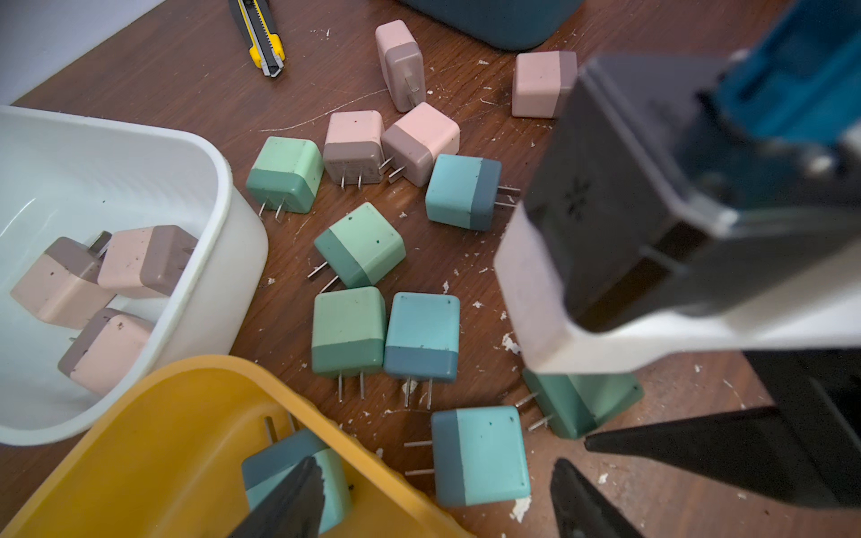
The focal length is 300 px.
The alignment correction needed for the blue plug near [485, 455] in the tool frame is 2.6 cm to the right and 4.2 cm down.
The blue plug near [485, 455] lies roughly 6.0 cm from the fingertips.
